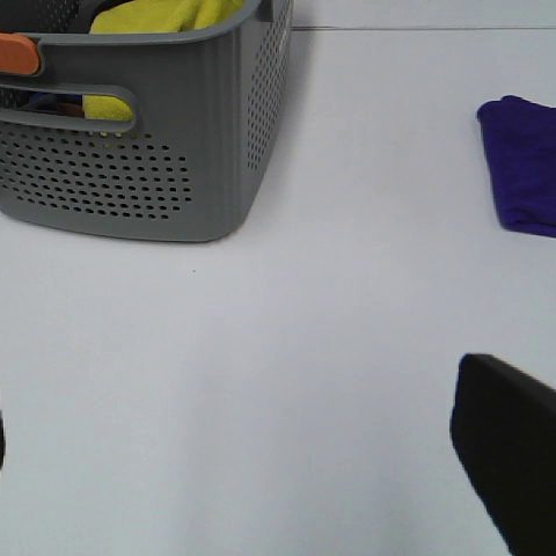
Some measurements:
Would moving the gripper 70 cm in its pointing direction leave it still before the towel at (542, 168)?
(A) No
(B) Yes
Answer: A
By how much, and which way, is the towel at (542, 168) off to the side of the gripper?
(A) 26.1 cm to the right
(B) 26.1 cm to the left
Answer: A
